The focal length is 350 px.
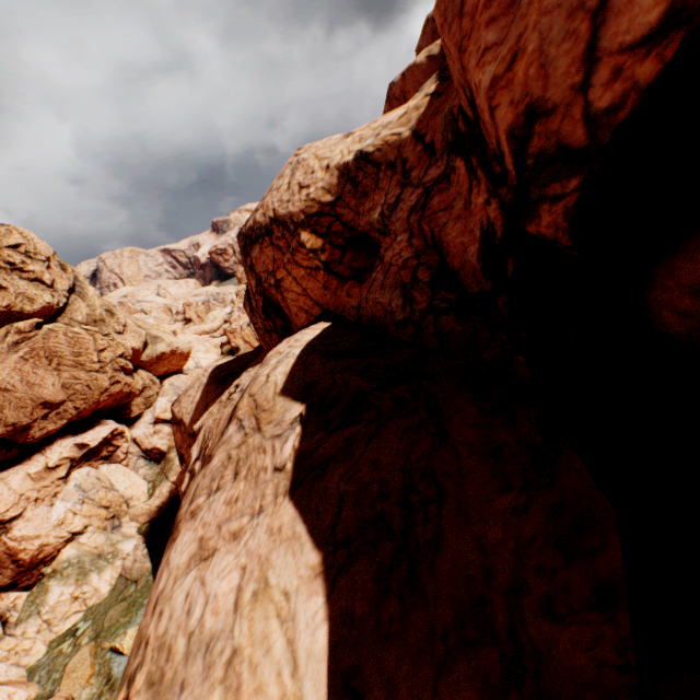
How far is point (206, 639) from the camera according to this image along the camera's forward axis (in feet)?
17.9

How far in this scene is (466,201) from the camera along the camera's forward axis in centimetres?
805

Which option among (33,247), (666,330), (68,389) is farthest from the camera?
(33,247)

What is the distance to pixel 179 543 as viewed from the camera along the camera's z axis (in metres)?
7.68

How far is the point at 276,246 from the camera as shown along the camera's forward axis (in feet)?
45.8

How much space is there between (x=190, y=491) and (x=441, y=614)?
743cm

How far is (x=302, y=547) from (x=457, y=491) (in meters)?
2.66

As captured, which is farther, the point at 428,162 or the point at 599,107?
the point at 428,162

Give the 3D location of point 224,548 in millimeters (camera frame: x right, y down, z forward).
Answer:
(-2380, 3773, 6652)

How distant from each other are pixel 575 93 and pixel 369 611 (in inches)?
295

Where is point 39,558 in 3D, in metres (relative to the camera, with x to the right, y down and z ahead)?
(-24.46, 16.44, 27.61)

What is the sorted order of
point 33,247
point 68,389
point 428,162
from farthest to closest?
point 33,247
point 68,389
point 428,162

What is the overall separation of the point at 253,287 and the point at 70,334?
93.3 ft

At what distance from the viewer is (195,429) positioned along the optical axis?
1388 cm

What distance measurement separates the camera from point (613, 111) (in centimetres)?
443

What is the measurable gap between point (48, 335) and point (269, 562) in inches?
1528

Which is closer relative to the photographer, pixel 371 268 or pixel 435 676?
pixel 435 676

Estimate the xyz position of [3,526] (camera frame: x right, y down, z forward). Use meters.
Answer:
(-26.47, 13.51, 26.77)

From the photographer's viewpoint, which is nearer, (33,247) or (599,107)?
(599,107)

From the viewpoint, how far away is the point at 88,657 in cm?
2294

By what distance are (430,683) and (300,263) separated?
1175 cm

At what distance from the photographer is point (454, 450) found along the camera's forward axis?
5523mm

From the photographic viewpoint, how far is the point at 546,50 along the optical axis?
4.75 metres
